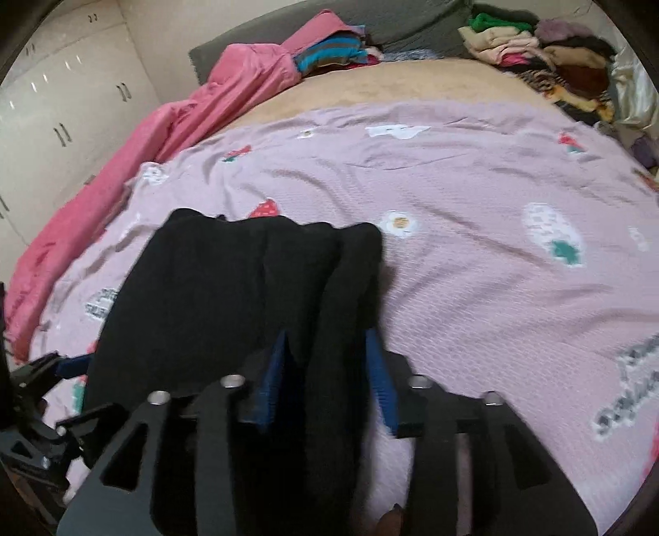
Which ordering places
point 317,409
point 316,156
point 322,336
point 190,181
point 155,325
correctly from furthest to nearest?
1. point 190,181
2. point 316,156
3. point 155,325
4. point 322,336
5. point 317,409

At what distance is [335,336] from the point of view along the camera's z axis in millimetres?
121

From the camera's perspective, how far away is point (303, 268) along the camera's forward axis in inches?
5.52

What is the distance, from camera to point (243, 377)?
0.079 m

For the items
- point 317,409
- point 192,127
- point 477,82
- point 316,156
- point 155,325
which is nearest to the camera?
point 317,409

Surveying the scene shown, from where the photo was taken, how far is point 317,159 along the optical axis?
29.5cm

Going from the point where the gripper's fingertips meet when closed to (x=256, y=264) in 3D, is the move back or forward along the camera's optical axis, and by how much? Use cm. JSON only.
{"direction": "forward", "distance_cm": 2.3}

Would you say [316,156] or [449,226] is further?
[316,156]

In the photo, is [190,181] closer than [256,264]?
No

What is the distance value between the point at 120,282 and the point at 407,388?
0.365 m

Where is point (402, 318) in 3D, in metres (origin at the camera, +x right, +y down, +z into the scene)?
(0.045, 0.029, 0.146)

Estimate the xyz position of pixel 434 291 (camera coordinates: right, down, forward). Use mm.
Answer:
(68, 13, 150)

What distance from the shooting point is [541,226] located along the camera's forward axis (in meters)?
0.154

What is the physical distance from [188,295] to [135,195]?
0.496 metres

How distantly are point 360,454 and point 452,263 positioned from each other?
13.3 cm

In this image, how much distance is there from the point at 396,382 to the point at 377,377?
0.012 m

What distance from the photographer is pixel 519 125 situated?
0.848 feet

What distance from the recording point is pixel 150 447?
0.139 ft

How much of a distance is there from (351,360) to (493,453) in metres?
0.081

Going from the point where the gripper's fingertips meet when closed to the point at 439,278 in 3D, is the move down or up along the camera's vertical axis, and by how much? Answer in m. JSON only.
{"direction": "up", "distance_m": 0.031}

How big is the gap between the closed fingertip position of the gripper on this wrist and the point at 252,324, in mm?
44

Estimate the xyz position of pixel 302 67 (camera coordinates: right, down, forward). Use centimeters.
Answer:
(-13.2, -110.0, 103.5)

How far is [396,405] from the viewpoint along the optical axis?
0.218 feet

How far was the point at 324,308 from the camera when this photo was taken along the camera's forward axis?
0.430 feet

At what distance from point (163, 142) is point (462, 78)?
1046mm

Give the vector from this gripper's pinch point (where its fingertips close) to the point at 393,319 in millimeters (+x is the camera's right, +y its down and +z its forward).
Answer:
(39, -7, 18)

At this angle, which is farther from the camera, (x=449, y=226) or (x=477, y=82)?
(x=477, y=82)
